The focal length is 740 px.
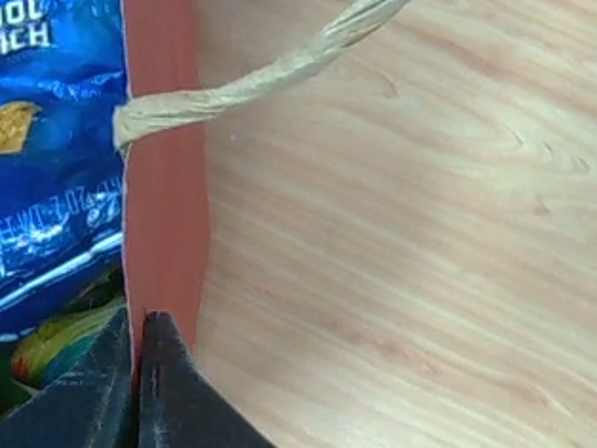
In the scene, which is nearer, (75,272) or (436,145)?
(75,272)

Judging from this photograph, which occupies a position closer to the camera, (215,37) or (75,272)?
(75,272)

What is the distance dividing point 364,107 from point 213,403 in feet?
0.952

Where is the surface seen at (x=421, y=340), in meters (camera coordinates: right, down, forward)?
(0.056, 0.055, 0.362)

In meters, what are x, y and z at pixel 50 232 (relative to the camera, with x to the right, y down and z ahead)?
(-0.062, 0.002, 0.179)

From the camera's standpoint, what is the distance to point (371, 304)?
363 millimetres

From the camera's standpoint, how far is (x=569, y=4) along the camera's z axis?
0.376 metres

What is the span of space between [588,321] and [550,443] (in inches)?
2.30

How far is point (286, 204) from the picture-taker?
366 millimetres

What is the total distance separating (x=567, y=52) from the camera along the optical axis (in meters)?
0.374

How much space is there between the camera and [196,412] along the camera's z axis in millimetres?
91

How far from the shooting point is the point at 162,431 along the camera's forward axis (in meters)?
0.083

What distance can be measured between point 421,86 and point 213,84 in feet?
0.329

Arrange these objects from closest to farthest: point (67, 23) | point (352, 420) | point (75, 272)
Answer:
point (75, 272)
point (67, 23)
point (352, 420)

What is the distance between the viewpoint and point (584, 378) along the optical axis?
362mm

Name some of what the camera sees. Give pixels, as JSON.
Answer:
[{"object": "green-yellow packet", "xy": [57, 342]}]

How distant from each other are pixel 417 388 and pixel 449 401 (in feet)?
0.052

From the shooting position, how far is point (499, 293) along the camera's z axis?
1.196 ft
